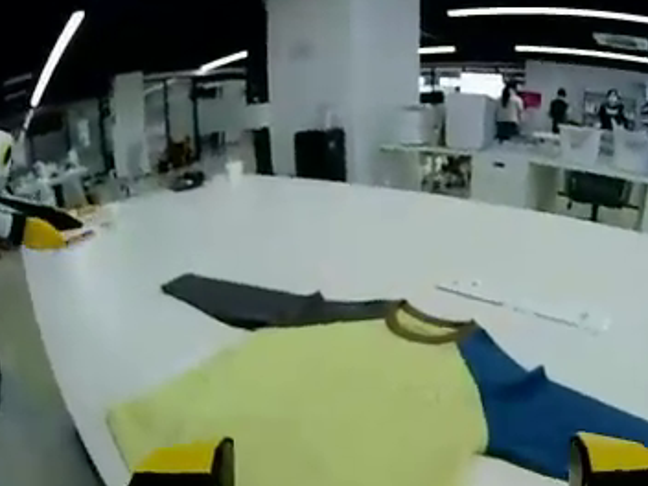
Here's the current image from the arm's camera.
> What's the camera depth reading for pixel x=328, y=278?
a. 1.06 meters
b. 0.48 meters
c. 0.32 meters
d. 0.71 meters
d
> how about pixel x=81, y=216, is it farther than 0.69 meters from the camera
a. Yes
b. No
a
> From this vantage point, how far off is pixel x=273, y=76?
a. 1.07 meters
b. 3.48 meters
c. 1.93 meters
b
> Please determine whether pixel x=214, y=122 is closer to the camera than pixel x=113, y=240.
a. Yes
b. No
b
